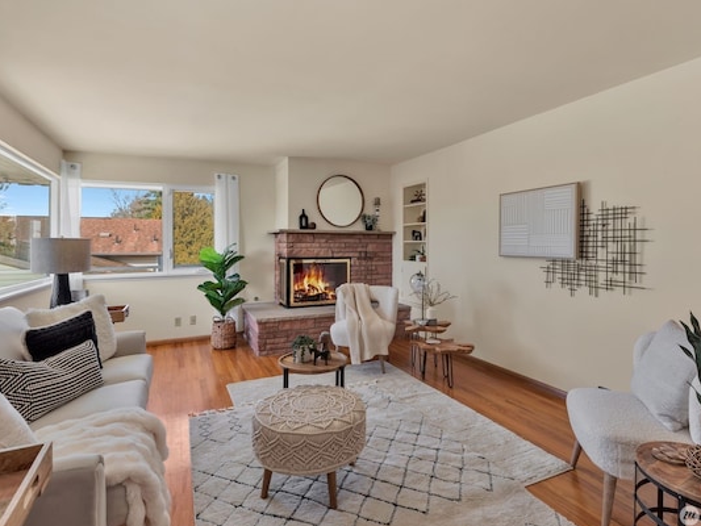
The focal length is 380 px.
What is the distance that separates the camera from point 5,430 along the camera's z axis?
49.5 inches

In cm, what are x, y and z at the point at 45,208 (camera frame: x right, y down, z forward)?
(-322, -58, 411)

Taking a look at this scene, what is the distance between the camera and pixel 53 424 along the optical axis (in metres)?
1.84

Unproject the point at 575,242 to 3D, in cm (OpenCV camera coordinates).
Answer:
(184, -17, 310)

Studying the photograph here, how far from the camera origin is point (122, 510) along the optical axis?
4.45ft

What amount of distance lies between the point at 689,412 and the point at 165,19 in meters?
3.15

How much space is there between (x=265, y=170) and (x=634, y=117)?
442cm

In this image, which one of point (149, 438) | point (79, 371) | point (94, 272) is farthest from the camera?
point (94, 272)

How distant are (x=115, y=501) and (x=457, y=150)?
4.31 meters

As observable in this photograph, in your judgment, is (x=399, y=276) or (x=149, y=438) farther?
(x=399, y=276)

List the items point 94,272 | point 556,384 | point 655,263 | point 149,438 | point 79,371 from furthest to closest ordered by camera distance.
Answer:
point 94,272
point 556,384
point 655,263
point 79,371
point 149,438

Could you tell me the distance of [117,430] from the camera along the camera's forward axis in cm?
160

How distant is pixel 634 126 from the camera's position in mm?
2721

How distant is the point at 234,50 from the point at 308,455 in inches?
90.0

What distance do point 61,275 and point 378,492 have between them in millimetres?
3083

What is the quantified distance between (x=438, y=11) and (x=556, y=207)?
2053 millimetres

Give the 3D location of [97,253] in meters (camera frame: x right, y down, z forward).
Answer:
(-3.19, -0.13, 4.92)

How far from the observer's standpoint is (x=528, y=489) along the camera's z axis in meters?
2.05

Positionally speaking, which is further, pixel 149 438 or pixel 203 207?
pixel 203 207

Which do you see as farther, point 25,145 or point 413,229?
point 413,229

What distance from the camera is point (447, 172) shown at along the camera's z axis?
4.63 metres

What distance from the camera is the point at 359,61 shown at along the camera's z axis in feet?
7.93

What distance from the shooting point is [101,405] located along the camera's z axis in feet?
6.68
